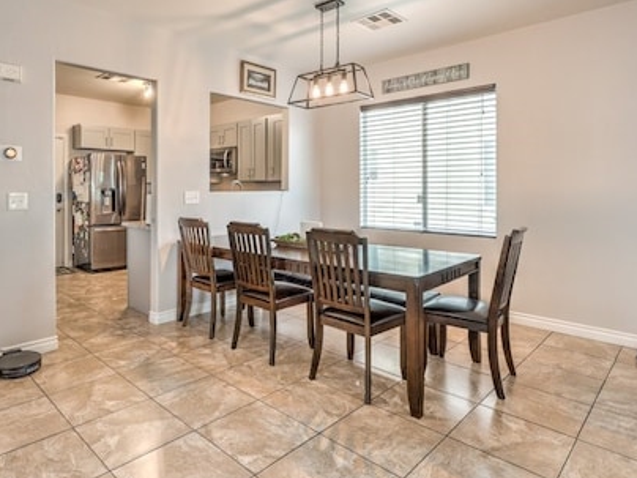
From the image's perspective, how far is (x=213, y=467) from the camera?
75.1 inches

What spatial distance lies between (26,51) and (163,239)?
1.80 meters

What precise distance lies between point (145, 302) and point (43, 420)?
5.98 ft

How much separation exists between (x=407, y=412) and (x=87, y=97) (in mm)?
5855

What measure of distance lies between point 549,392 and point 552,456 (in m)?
0.75

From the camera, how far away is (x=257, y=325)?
3.90 m

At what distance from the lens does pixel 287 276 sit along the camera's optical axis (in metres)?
3.94

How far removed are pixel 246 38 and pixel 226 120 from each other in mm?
2214

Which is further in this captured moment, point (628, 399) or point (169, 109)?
point (169, 109)

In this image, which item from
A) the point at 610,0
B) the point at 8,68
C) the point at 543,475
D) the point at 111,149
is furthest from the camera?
the point at 111,149

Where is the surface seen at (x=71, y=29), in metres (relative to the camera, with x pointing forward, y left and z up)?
(2.91, 1.87, 1.59)

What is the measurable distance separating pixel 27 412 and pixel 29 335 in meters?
0.91

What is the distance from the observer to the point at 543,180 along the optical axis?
401cm

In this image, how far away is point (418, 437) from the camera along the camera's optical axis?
7.52ft

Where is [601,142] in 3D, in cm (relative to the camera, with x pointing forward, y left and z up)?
(375, -217, 78)

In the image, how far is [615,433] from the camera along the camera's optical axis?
2481mm

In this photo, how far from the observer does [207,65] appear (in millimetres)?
3879

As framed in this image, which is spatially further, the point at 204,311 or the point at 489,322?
the point at 204,311

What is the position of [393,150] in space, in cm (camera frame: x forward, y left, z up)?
(484, -78, 98)

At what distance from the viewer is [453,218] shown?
4.55 m

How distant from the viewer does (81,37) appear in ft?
9.75

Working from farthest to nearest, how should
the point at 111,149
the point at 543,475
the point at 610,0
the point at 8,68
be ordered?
the point at 111,149, the point at 610,0, the point at 8,68, the point at 543,475
